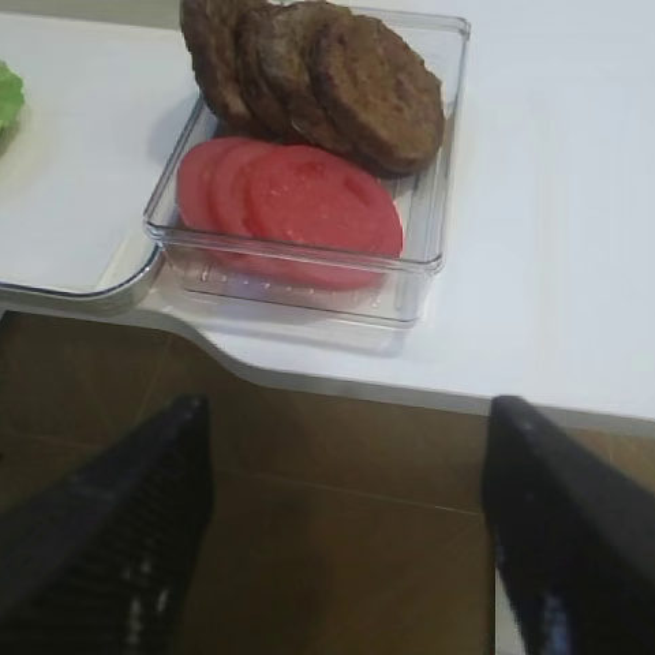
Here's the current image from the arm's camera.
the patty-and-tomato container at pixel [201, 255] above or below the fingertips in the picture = above
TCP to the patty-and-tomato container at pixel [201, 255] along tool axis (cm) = 19
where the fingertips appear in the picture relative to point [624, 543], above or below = above
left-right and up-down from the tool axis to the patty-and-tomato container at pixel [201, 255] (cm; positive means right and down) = [-7, 2]
